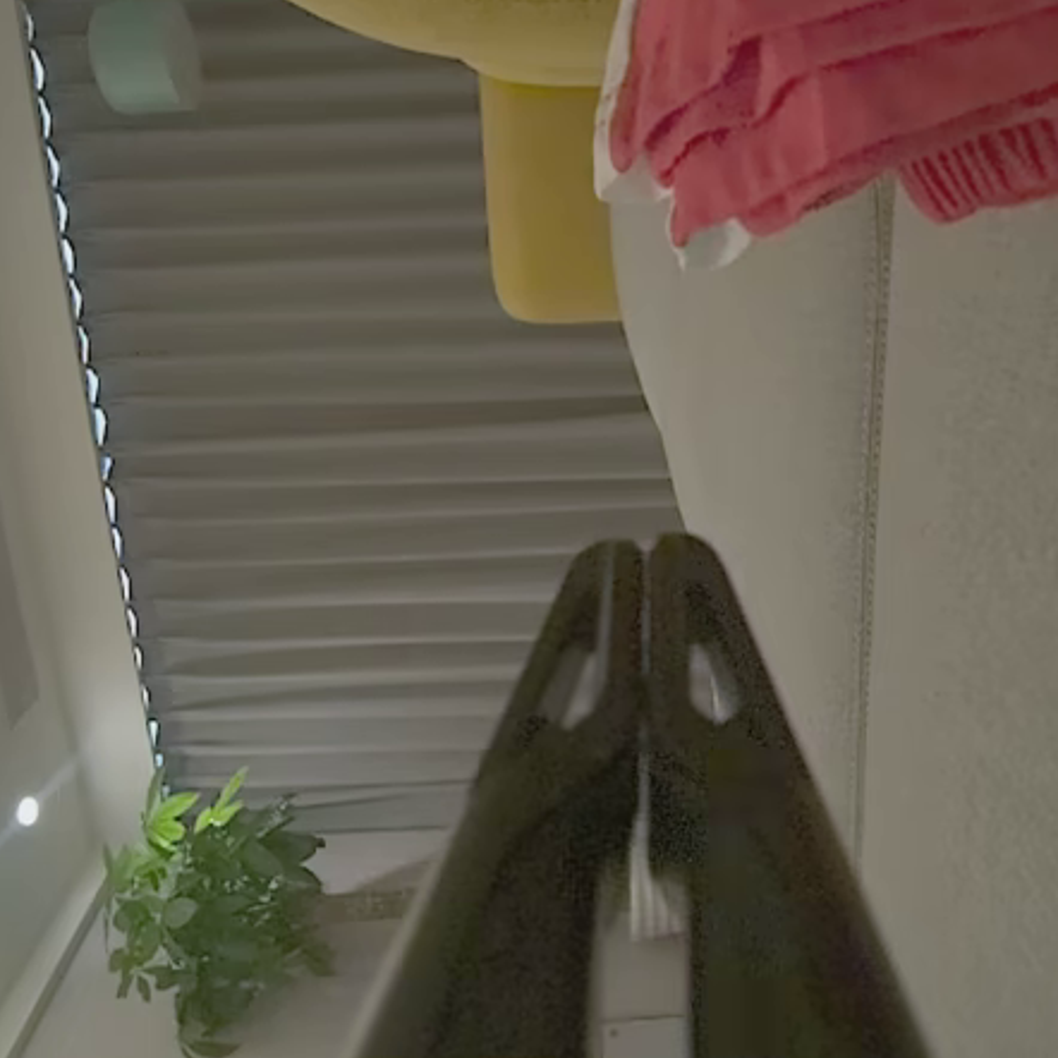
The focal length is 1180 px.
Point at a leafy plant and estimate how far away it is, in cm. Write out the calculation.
Pixel: (211, 879)
Opposite edges: (115, 981), (301, 831)
Span in pixels = √((301 − 115)² + (981 − 831)²) = 239 px
Actual span ≈ 73.2 cm
Depth = focal length × actual span / span in pixels = 1180 × 73.2 / 239 = 361.4 cm
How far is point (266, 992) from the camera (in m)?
3.71
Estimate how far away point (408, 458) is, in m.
4.10
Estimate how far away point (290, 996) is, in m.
3.69
